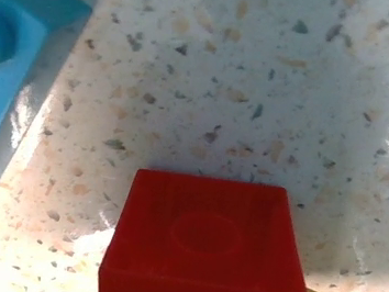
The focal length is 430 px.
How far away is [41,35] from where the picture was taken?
0.065 metres

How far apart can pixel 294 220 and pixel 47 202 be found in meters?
0.058

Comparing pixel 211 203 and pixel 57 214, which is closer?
pixel 211 203

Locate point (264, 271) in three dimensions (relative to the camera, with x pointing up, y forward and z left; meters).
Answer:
(-0.019, 0.066, -0.011)

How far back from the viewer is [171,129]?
0.089 m

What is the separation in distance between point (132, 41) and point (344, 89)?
0.041m

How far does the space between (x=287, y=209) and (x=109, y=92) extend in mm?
43

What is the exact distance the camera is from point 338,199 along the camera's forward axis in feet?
0.297

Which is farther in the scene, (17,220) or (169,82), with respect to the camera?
(17,220)

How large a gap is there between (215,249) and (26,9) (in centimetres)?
4.8

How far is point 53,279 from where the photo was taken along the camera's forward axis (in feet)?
0.371

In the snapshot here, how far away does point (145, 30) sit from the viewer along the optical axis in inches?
3.21

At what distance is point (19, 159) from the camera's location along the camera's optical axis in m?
0.099

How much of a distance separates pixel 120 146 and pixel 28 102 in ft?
0.071

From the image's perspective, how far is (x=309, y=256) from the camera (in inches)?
3.84

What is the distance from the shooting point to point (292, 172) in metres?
0.089

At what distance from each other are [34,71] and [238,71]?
0.121 feet

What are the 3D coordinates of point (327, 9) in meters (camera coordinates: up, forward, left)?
(0.024, 0.075, -0.023)

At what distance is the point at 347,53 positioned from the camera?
0.078 metres

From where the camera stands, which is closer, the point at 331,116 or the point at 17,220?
the point at 331,116

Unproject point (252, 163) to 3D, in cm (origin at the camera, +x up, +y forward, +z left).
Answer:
(-0.4, 9.0, -1.2)
